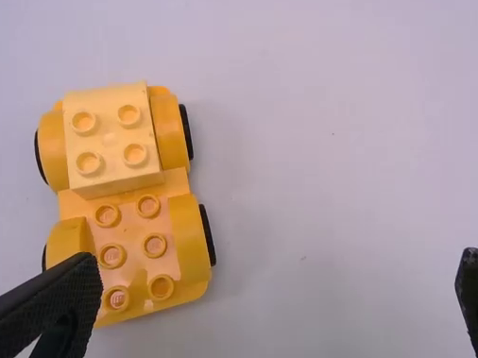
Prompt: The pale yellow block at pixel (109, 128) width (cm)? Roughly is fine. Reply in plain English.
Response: I'd put it at 3 centimetres.

